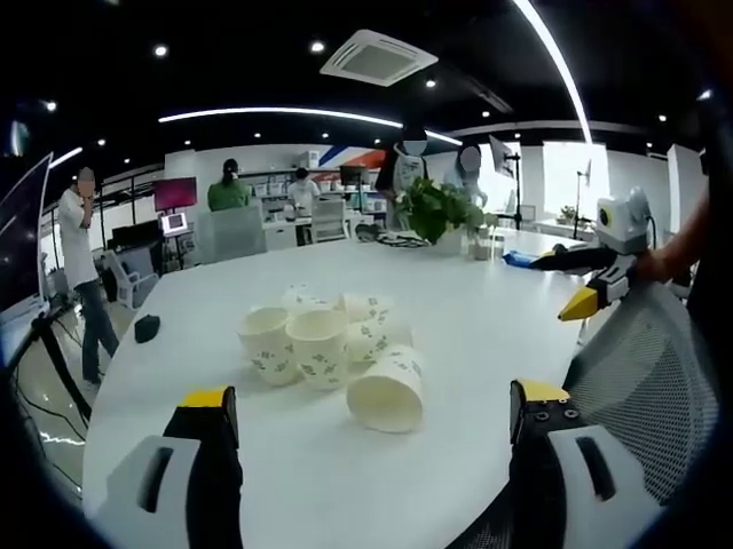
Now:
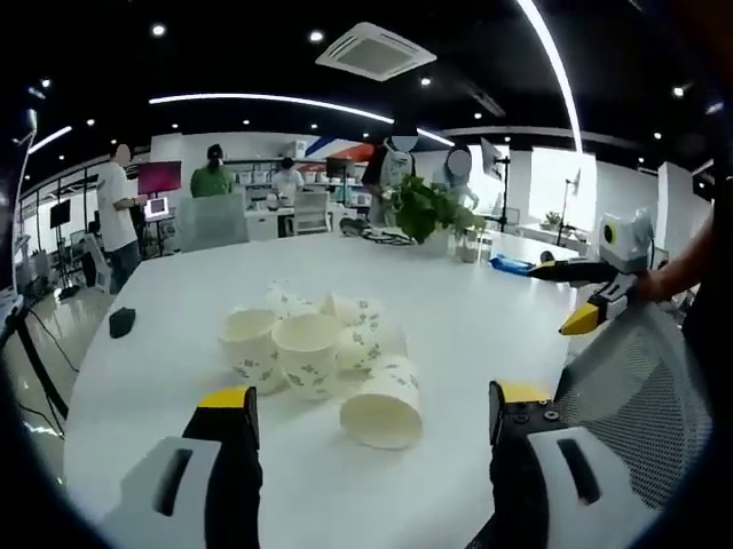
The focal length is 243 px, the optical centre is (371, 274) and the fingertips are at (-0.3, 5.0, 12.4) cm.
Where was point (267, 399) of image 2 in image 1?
[282, 391]
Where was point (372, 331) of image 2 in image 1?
[380, 324]
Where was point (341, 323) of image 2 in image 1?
[351, 317]
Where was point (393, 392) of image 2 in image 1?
[393, 375]
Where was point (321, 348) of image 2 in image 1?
[328, 337]
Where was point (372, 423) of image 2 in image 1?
[377, 407]
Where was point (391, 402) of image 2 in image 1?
[391, 384]
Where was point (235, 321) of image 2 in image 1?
[252, 319]
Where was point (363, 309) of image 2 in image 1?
[373, 305]
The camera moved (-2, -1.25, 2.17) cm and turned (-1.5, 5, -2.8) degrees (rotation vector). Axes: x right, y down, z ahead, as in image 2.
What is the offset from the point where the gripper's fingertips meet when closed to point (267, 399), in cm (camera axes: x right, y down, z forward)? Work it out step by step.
In image 1: (282, 391)
Lens distortion: too large to triangulate
Depth by eye ~ 23.4 cm
Right of the camera ~ -12.1 cm
Down from the camera ~ 14.5 cm
From the fingertips = (right, down, depth) - fingertips = (-12.1, 14.5, 23.4) - (-0.3, 5.0, 12.4) = (-11.8, 9.5, 11.0) cm
Would closing now pinch that exact spot? no
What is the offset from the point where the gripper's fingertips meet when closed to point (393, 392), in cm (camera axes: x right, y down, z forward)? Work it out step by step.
In image 1: (393, 375)
Lens distortion: small
With the camera's turn undone = (393, 375) rotated by (1.5, -5, 2.8) degrees = (367, 368)
Shift in x = 367 - 393 = -26 px
Pixels from centre = 367 - 371 = -4 px
Depth = (focal length * move right - pixels from centre * move ahead) / shift = (243 * (-2) - (-4) * 2.17) / (-26) = (-486 - (-8.68)) / (-26) = -477.32 / (-26) = 18.4 cm
Right of the camera ~ 1.8 cm
Down from the camera ~ 9.9 cm
From the fingertips = (right, down, depth) - fingertips = (1.8, 9.9, 18.4) - (-0.3, 5.0, 12.4) = (2.1, 4.9, 6.0) cm
Would closing now pinch that exact spot? no
